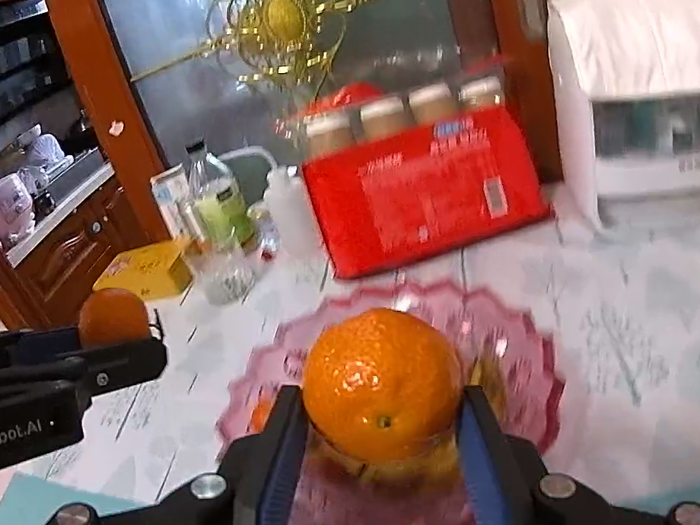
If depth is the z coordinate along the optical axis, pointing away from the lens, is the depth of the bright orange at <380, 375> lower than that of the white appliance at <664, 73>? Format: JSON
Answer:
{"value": "yes"}
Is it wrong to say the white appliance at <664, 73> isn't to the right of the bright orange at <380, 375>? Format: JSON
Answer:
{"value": "yes"}
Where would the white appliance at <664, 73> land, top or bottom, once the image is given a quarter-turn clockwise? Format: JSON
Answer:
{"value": "bottom"}
